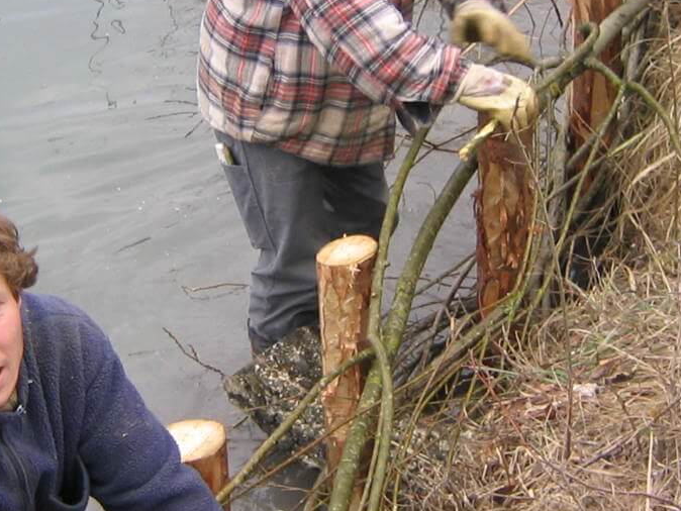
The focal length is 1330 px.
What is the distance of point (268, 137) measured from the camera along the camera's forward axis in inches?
154

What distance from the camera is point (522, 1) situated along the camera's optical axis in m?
5.09

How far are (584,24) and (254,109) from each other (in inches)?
51.4

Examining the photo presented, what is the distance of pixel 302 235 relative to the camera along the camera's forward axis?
420 cm

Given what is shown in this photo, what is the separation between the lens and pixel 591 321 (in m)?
3.94

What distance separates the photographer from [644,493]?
2756mm

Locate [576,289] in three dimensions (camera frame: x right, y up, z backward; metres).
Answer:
(0.71, -0.10, -4.04)

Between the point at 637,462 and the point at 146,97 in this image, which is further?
the point at 146,97

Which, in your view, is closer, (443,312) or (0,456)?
(0,456)

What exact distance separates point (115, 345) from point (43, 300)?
2.67m

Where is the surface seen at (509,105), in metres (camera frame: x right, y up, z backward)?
(0.45, 0.40, -3.52)

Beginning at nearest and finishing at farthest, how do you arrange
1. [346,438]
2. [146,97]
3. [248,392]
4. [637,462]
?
[637,462], [346,438], [248,392], [146,97]

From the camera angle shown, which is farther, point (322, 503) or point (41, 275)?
point (41, 275)

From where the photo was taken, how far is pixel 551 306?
432 centimetres

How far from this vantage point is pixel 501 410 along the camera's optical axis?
3.69 meters

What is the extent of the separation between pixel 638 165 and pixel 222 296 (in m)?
1.88

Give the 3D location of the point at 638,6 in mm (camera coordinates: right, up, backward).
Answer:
(1003, 842, -4474)

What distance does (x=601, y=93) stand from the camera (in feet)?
14.9

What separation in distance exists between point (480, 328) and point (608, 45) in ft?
3.89

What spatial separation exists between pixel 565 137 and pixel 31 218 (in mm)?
2574

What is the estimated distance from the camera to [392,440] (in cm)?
362

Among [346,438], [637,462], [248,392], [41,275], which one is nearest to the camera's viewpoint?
[637,462]

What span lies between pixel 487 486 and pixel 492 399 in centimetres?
36
